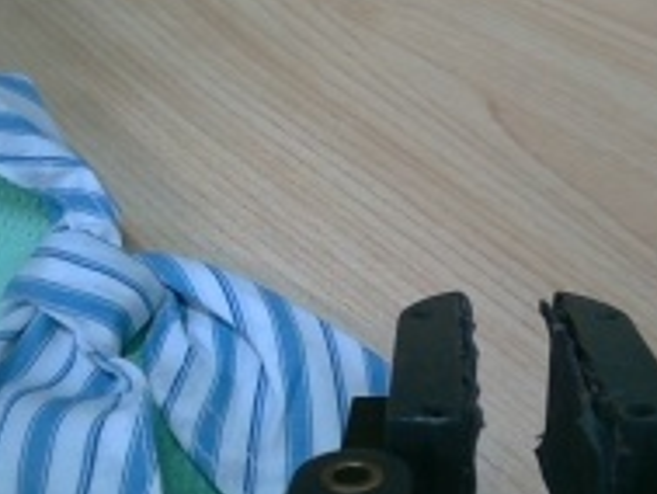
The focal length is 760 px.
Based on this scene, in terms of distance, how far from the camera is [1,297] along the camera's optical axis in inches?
6.08

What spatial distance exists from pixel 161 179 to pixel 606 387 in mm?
130

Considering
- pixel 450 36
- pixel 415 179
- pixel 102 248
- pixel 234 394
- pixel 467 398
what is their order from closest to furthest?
pixel 467 398 < pixel 234 394 < pixel 102 248 < pixel 415 179 < pixel 450 36

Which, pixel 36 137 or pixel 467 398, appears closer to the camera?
pixel 467 398

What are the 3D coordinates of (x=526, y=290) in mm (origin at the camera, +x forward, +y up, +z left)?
(153, -9, -41)

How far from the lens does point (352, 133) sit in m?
0.180

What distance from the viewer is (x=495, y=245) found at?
15.9 centimetres

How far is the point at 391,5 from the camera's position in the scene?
0.201 meters

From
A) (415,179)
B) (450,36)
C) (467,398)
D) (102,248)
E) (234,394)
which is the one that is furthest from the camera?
(450,36)

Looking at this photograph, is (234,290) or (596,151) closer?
(234,290)

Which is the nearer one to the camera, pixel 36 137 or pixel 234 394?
pixel 234 394

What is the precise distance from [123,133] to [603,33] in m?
0.120

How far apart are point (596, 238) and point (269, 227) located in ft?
0.232

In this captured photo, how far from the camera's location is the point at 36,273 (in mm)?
148

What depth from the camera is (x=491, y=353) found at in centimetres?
14.6

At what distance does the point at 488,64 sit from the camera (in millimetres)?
186

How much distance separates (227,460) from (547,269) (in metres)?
0.077

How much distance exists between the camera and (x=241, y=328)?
0.468 feet

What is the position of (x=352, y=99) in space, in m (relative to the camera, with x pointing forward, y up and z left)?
(0.186, 0.035, -0.007)

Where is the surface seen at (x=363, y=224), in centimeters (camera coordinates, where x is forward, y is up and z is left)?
(16.7, 0.5, -0.8)

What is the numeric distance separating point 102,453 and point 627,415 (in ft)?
0.286

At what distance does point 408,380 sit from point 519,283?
0.267 ft

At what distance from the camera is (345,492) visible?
6.6cm
